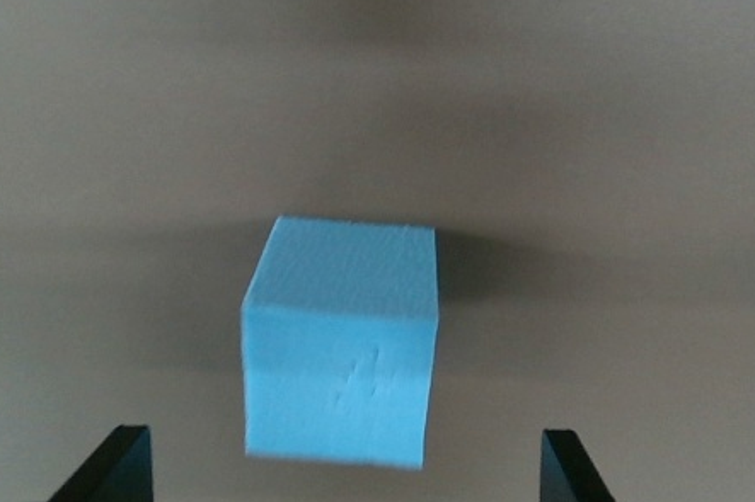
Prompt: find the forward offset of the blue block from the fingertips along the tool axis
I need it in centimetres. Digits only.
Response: 3.0

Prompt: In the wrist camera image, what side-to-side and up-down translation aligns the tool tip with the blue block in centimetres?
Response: left 0.4, then up 2.8

